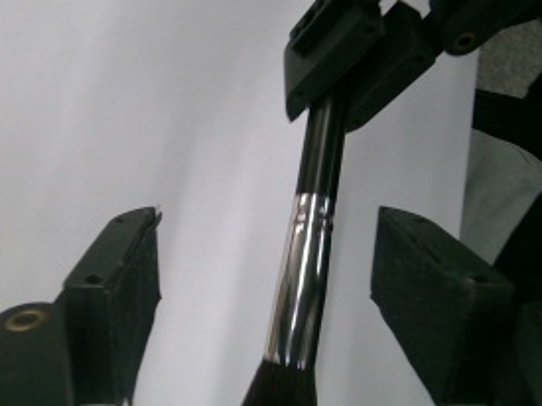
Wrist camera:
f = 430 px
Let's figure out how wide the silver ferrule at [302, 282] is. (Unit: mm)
12mm

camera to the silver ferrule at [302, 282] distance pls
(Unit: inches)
4.5in

